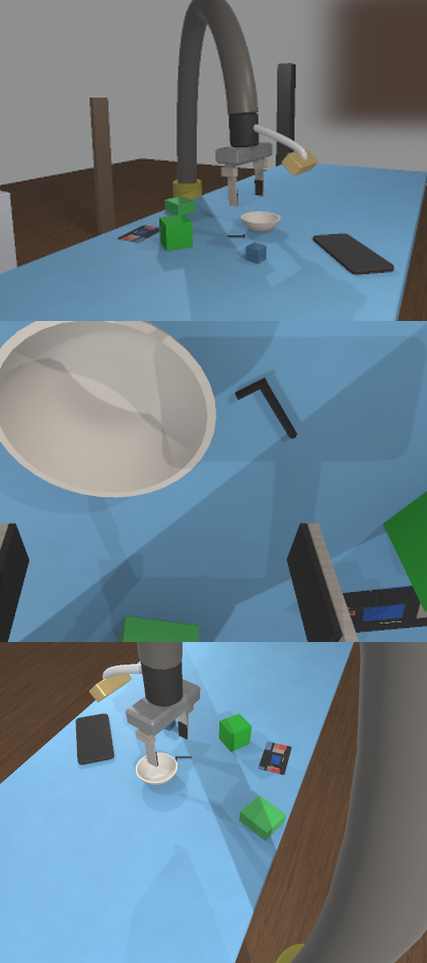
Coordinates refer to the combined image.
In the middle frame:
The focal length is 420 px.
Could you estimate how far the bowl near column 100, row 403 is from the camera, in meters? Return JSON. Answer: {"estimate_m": 0.162}
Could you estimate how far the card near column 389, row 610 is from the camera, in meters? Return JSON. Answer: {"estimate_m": 0.299}
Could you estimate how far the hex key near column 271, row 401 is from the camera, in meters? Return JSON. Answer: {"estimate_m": 0.168}
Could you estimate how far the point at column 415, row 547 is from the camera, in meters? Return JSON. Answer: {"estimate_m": 0.214}
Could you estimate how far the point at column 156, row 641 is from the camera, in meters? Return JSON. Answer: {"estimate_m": 0.288}
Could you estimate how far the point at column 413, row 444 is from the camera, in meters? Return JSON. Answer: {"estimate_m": 0.195}
